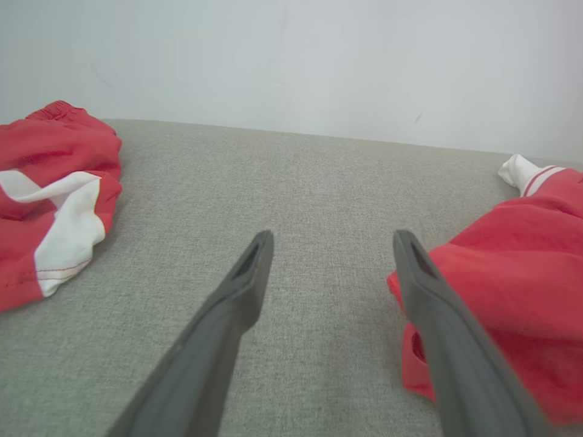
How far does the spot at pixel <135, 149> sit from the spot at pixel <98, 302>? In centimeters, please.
I get 21.6 centimeters.
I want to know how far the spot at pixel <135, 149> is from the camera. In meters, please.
0.347 meters or so.
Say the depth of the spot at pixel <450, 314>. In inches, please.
It's roughly 2.6 inches from the lens.
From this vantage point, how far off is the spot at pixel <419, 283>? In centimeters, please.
Its depth is about 7.7 centimeters.
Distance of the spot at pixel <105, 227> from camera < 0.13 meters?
no
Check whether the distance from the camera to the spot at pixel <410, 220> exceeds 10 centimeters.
yes
